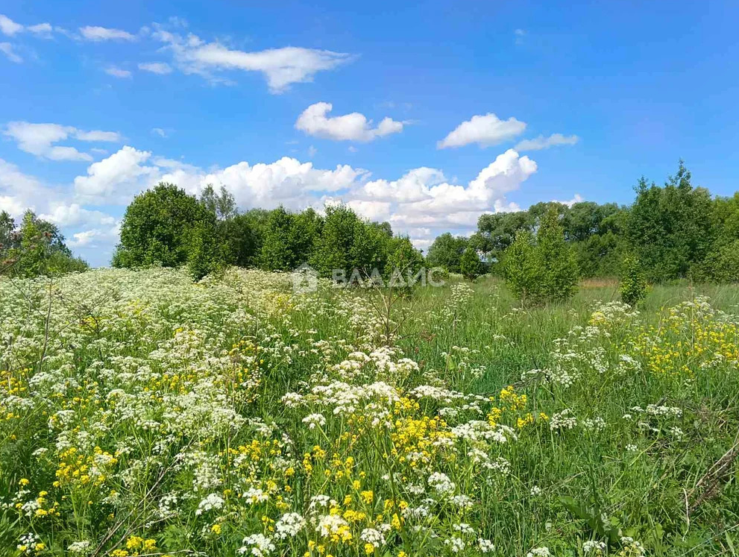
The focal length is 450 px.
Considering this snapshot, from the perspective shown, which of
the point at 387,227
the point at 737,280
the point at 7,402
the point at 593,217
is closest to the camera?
the point at 7,402

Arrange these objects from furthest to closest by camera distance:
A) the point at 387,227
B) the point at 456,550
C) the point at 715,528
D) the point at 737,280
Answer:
the point at 387,227, the point at 737,280, the point at 715,528, the point at 456,550

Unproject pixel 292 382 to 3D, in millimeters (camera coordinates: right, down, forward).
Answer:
(-957, 1301, 5572)

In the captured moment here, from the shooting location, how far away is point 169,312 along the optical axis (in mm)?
8387

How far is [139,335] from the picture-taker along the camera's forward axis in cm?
675

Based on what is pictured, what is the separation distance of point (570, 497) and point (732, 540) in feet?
3.19

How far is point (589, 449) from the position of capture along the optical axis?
156 inches

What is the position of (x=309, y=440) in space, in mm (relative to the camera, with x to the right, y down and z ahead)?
(-540, 1465, 4050)

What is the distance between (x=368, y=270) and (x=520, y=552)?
1754cm

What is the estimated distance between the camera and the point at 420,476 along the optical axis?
125 inches

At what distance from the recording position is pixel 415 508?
9.44ft

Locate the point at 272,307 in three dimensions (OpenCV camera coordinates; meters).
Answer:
(-2.14, 0.64, 9.89)

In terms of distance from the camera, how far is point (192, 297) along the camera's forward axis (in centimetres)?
938

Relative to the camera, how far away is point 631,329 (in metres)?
7.95

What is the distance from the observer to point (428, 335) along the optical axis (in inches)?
273

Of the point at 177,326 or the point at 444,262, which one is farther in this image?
the point at 444,262

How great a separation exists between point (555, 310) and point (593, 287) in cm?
1414

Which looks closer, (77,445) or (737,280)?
(77,445)

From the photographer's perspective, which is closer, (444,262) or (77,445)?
(77,445)

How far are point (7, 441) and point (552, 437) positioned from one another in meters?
4.46

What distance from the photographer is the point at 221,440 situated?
3926 millimetres

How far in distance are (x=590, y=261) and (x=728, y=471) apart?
36.3 meters

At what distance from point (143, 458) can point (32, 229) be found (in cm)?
1915
